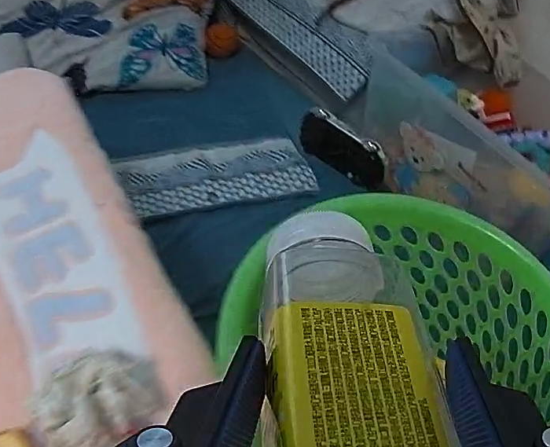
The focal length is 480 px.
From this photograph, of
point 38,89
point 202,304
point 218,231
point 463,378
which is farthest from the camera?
point 218,231

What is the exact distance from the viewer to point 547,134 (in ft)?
2.446

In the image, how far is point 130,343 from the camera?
271 mm

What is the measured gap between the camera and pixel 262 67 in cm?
113.0

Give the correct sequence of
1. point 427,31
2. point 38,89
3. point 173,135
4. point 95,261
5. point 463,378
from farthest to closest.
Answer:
point 173,135 > point 427,31 > point 38,89 > point 95,261 > point 463,378

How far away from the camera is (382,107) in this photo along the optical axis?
0.785 meters

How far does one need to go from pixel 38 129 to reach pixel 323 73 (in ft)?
2.190

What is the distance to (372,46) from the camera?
72.2 centimetres

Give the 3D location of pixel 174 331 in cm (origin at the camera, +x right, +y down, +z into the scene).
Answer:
(-6.1, 6.4, 28.1)

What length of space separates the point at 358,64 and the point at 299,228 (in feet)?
2.606

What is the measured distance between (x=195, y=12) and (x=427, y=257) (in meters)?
0.929

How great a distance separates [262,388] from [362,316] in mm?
32

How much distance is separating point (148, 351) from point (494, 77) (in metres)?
0.803

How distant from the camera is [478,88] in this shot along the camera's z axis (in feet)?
2.814

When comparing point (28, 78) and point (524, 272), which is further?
point (28, 78)

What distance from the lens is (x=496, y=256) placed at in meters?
0.360

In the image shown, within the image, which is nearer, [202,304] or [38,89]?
[38,89]

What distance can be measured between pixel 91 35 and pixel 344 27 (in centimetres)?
53.8

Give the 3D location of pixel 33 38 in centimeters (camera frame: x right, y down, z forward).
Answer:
(-53.4, -39.0, 89.6)

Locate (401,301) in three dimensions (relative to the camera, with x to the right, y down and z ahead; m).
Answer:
(0.035, 0.022, 0.130)

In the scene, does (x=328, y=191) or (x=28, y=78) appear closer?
(x=28, y=78)

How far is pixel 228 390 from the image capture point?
0.099m

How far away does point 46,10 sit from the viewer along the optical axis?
894 millimetres
